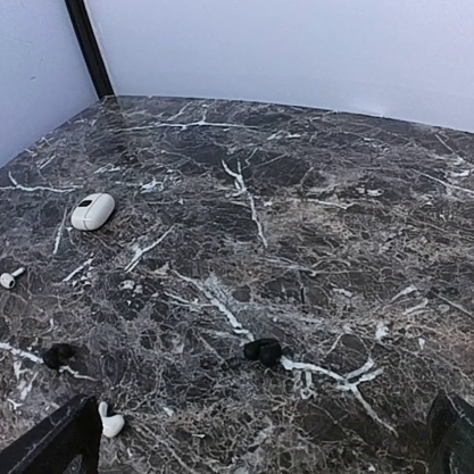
**Question:** Does the dark blob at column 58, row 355 appear somewhere other than left of the photo's centre?
**Answer:** No

**Question:** Which side of the dark blob would you tap to send it toward the middle of the picture, right or left?
**Answer:** Left

